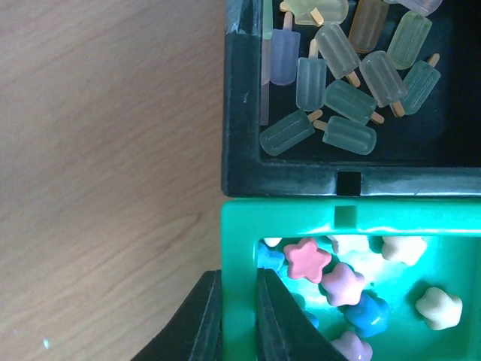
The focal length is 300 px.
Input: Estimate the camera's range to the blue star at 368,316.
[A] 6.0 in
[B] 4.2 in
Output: A
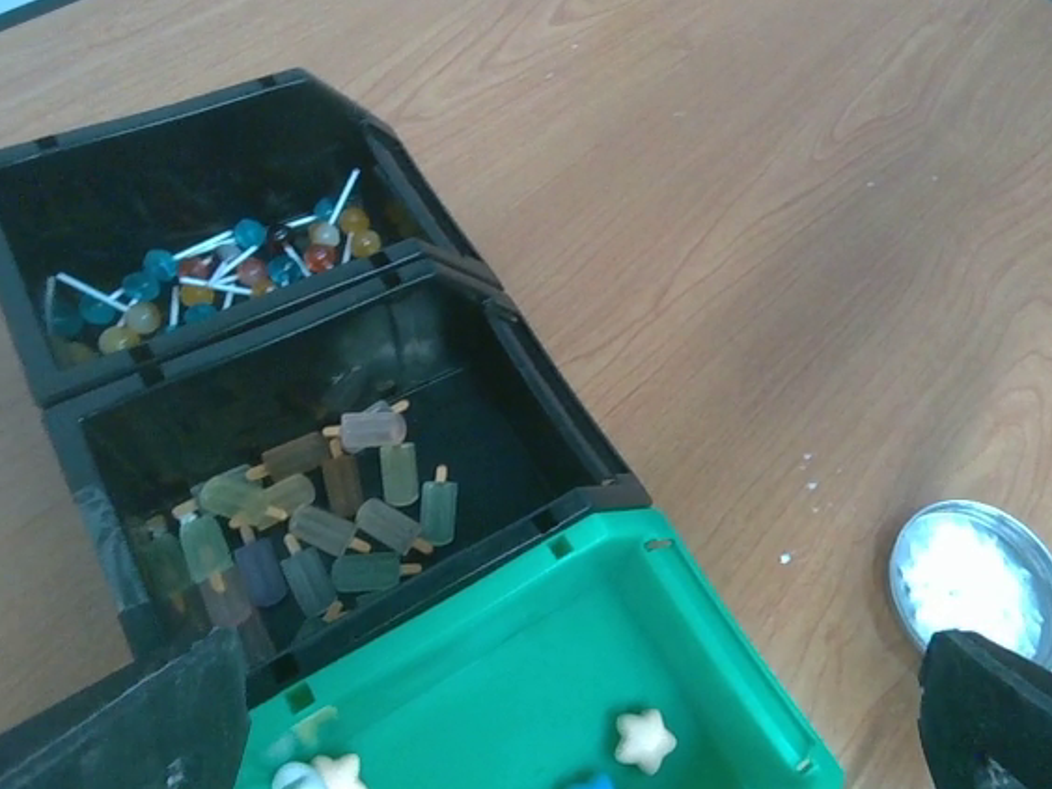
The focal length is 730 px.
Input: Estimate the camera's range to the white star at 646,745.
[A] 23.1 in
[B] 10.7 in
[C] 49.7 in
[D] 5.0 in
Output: B
